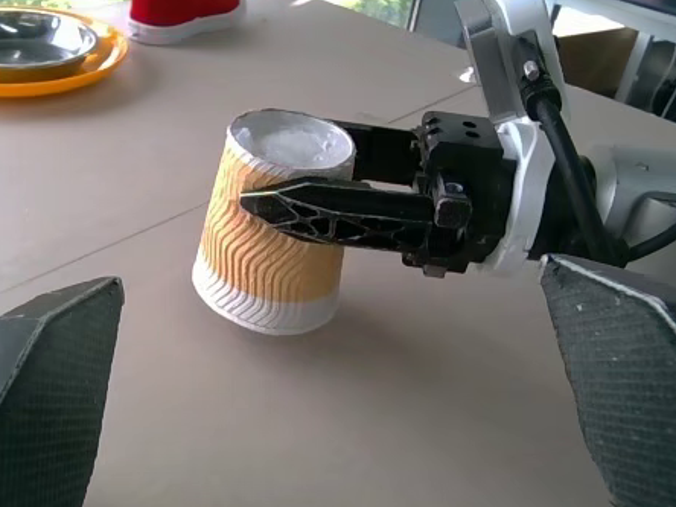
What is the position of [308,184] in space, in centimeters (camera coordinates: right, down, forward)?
(-1.2, -2.7, 23.9)

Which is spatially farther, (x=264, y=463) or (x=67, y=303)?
(x=264, y=463)

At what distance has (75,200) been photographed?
0.370 metres

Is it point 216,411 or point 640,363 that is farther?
point 216,411

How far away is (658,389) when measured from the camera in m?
0.075

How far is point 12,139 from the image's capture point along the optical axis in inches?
16.38

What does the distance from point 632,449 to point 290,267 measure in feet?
0.654

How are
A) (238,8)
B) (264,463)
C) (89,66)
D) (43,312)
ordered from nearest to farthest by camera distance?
1. (43,312)
2. (264,463)
3. (89,66)
4. (238,8)

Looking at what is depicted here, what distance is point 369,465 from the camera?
25.6 centimetres

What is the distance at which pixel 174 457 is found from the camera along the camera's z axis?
0.787 ft

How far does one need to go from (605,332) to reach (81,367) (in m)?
0.073

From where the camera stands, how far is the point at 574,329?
0.317 feet

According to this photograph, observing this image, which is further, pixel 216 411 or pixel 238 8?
pixel 238 8

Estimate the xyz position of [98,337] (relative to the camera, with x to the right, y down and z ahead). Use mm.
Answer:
(-36, 13, 86)

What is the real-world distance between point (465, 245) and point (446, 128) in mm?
48

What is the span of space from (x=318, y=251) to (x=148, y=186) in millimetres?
180

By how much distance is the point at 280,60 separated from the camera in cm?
63.1

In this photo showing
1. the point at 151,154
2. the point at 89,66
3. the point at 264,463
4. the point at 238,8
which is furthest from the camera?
the point at 238,8

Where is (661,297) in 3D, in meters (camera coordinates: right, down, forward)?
(0.040, 0.006, 0.079)

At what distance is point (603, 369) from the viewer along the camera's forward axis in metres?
0.087

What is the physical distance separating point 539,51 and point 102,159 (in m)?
0.301

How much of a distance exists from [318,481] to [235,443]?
0.126ft

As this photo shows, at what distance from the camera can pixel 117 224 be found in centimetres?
35.7
